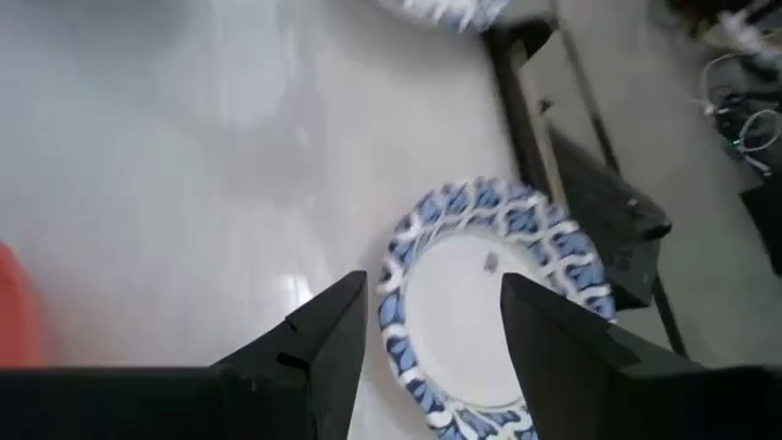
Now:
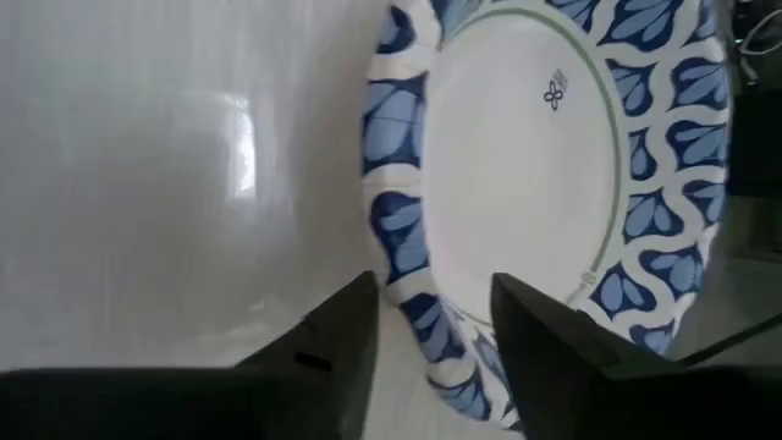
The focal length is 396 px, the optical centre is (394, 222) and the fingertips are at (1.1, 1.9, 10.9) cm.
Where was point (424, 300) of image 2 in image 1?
[416, 381]
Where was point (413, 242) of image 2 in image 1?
[406, 358]
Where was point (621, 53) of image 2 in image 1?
[521, 236]
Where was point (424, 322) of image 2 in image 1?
[418, 392]
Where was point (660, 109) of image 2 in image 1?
[555, 260]
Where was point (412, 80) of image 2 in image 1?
[395, 290]
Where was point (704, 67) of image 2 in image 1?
[564, 237]
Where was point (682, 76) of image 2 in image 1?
[557, 242]
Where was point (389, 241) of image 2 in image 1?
[396, 357]
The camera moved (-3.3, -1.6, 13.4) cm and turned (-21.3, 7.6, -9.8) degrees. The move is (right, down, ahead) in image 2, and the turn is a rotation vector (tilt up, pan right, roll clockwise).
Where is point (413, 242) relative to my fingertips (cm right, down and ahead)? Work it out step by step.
In image 1: (406, 358)
Lens distortion: small
Corrected for the turn = (406, 358) rotated by (21.3, -7.6, 9.8) degrees = (344, 202)
Parallax in x = 344 - 413 = -69 px
Pixels from centre = 344 - 394 = -50 px
Depth = (focal length * move right - pixels from centre * move ahead) / parallax = (396 * (-3.3) - (-50) * 13.4) / (-69) = (-1306.8 - (-670)) / (-69) = -636.8 / (-69) = 9.2 cm
Right of the camera = (x - centre x) * depth / focal length = (413 - 394) * 9.2 / 396 = 0.4 cm
Down from the camera = (y - centre y) * depth / focal length = (242 - 222) * 9.2 / 396 = 0.5 cm
Offset = (right, down, depth) - fingertips = (0.4, 0.5, 9.2) - (1.1, 1.9, 10.9) = (-0.7, -1.4, -1.7) cm
Between the fingers? no
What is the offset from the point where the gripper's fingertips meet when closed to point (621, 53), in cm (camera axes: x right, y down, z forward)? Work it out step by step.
In image 1: (521, 236)
Lens distortion: small
Corrected for the turn = (521, 236) rotated by (21.3, -7.6, 9.8) degrees = (478, 104)
Parallax in x = 478 - 621 = -143 px
Pixels from centre = 478 - 394 = 84 px
Depth = (focal length * move right - pixels from centre * move ahead) / parallax = (396 * (-3.3) - 84 * 13.4) / (-143) = (-1306.8 - 1125.6) / (-143) = -2432.4 / (-143) = 17.0 cm
Right of the camera = (x - centre x) * depth / focal length = (621 - 394) * 17.0 / 396 = 9.7 cm
Down from the camera = (y - centre y) * depth / focal length = (53 - 222) * 17.0 / 396 = -7.3 cm
Offset = (right, down, depth) - fingertips = (9.7, -7.3, 17.0) - (1.1, 1.9, 10.9) = (8.6, -9.2, 6.1) cm
Between the fingers? no
